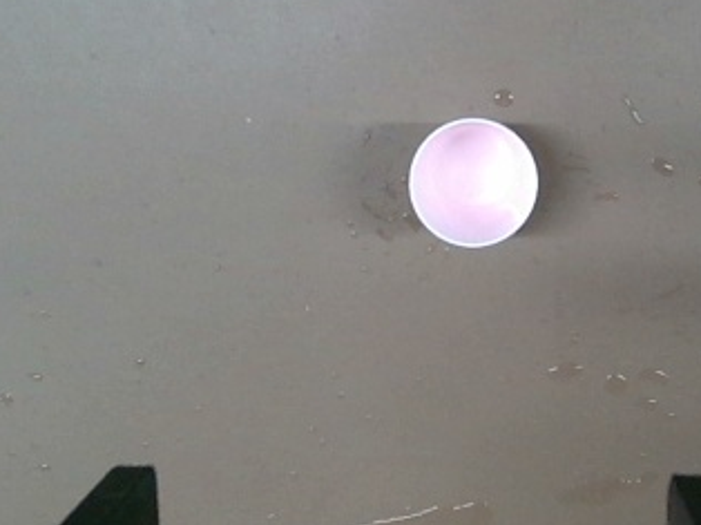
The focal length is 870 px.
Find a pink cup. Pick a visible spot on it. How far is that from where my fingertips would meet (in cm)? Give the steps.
Where the fingertips would meet: at (414, 522), depth ~ 16.4 cm
Pink cup: at (474, 173), depth ~ 56.9 cm
Forward = object depth - fingertip depth = 56.9 - 16.4 = 40.5 cm
Right of the fingertips ~ 1.4 cm
Down from the fingertips ~ -7.7 cm
Distance = sqrt(forward**2 + right**2 + down**2) = sqrt(40.5**2 + 1.4**2 + (-7.7)**2) = 41.2 cm
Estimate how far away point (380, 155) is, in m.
0.596
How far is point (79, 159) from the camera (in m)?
0.600
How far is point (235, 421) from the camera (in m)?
0.631
